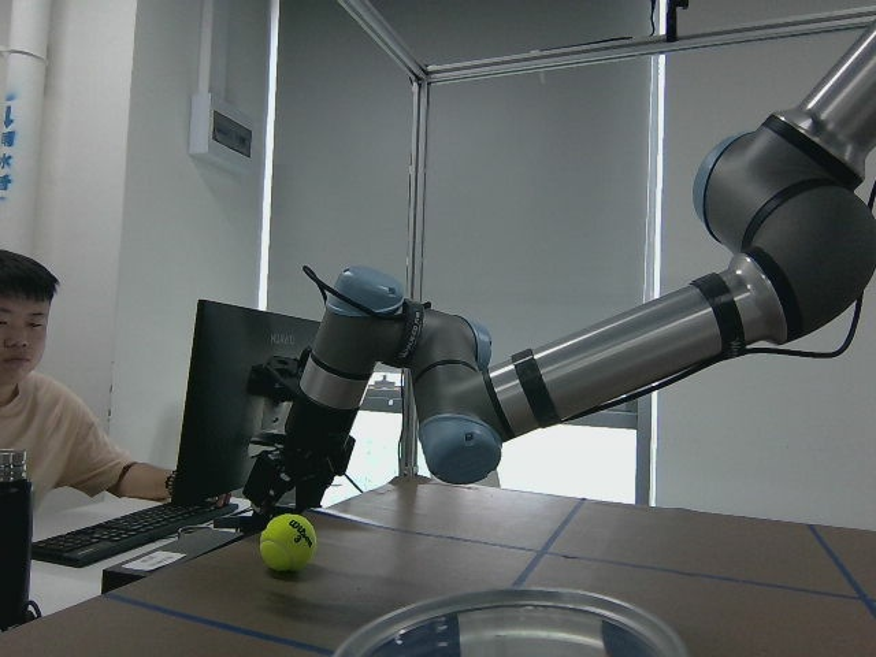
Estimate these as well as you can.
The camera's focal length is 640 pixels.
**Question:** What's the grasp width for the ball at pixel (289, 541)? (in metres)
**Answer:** Best guess: 0.069 m.

